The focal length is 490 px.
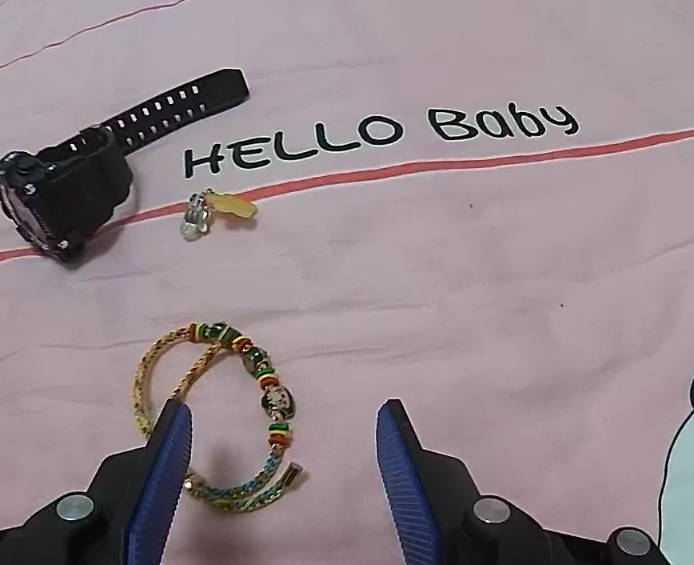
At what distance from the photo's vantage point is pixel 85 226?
182 mm

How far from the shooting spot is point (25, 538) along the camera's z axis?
0.059 m

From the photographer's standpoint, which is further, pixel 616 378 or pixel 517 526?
pixel 616 378

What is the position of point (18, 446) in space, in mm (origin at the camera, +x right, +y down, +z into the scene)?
(-116, 58, 140)

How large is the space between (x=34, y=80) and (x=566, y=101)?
364mm

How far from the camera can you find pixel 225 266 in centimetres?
18.3

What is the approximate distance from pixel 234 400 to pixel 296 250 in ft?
0.207

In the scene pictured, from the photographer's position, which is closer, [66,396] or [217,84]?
[66,396]

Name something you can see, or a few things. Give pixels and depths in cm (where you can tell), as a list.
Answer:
- beaded bracelet (237, 413)
- small charm (212, 206): 19.4 cm
- black watch (65, 197): 17.3 cm
- bed (441, 277): 17.6 cm

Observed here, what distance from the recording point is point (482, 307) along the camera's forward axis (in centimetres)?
16.8

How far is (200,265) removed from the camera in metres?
0.184

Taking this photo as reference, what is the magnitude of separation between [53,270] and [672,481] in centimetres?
25.6

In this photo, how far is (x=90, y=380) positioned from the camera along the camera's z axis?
156mm

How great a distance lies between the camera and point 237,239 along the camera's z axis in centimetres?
19.0

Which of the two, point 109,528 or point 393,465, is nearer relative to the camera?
point 109,528

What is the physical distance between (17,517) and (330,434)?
0.363ft

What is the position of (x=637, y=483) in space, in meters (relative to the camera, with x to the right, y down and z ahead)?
(0.096, 0.062, 0.129)

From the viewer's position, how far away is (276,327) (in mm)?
167
